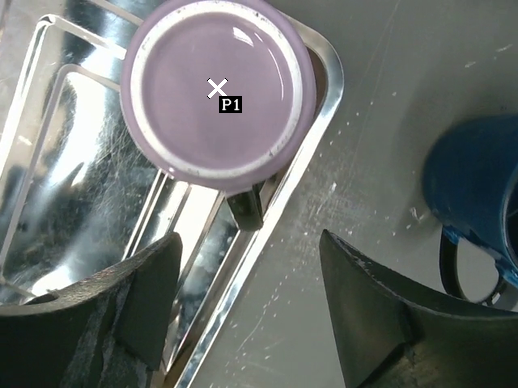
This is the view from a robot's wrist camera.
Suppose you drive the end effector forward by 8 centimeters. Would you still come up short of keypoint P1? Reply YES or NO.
NO
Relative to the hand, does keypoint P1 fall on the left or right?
left
